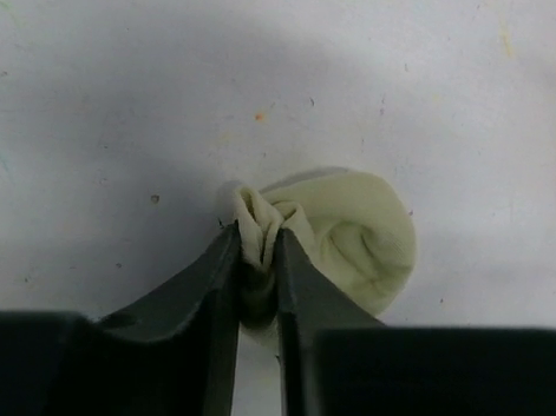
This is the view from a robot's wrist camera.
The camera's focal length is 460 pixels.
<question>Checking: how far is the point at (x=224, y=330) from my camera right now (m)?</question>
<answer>0.100 meters.</answer>
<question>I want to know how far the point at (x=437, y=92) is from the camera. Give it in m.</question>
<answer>0.200 meters.</answer>
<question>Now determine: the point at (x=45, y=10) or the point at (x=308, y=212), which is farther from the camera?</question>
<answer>The point at (x=308, y=212).</answer>
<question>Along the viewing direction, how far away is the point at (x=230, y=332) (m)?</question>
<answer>0.111 meters.</answer>
